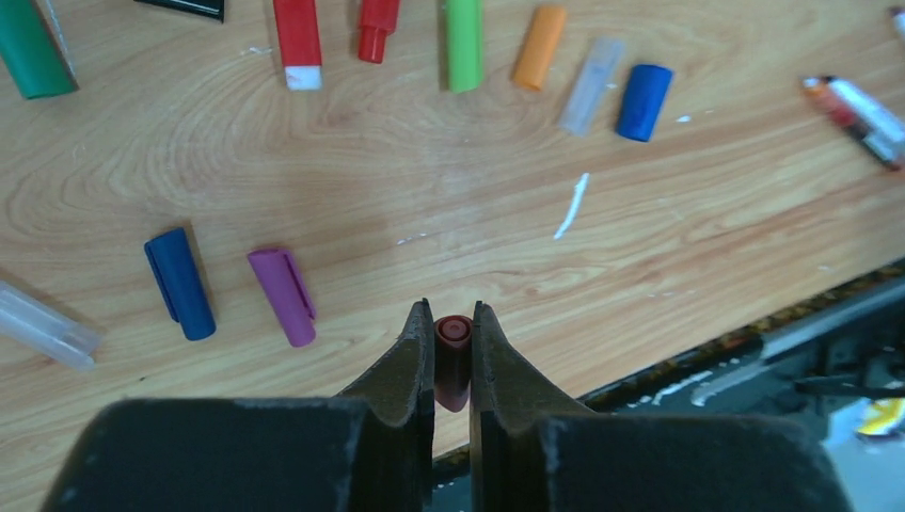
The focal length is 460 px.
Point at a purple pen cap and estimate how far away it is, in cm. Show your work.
Pixel: (271, 261)
Endpoints: (270, 303), (304, 286)
Apparent size = √((304 − 270)² + (303 − 286)²) = 38 px
True size ≈ 1.4 cm
Depth = focal length × true size / apparent size = 460 × 1.4 / 38 = 16.9 cm
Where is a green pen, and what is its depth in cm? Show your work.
Pixel: (473, 37)
Endpoints: (448, 46), (482, 45)
Apparent size = √((482 − 448)² + (46 − 45)²) = 34 px
True size ≈ 1.3 cm
Depth = focal length × true size / apparent size = 460 × 1.3 / 34 = 17.6 cm
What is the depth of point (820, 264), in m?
0.295
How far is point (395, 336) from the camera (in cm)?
20.7
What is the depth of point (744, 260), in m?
0.270
